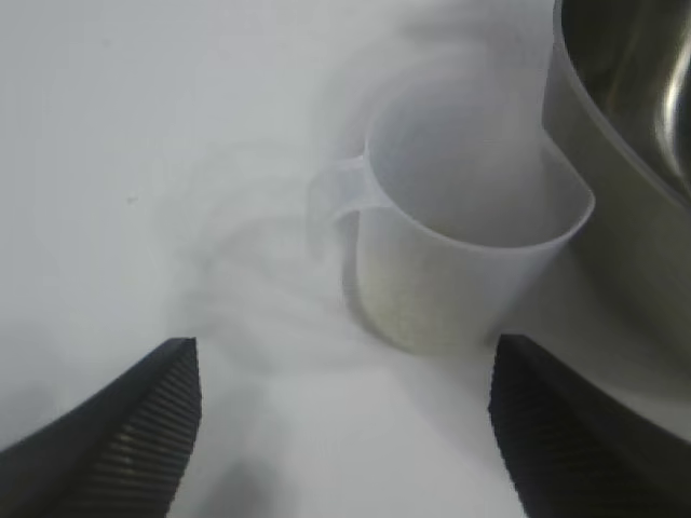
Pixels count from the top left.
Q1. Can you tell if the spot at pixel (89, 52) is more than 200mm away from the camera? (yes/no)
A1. yes

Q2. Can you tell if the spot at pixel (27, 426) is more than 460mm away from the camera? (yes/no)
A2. no

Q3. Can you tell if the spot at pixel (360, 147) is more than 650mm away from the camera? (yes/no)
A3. no

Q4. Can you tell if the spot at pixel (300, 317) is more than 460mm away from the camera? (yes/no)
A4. no

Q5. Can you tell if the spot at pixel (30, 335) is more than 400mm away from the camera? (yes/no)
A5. no

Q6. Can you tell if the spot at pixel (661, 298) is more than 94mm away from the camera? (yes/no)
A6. yes

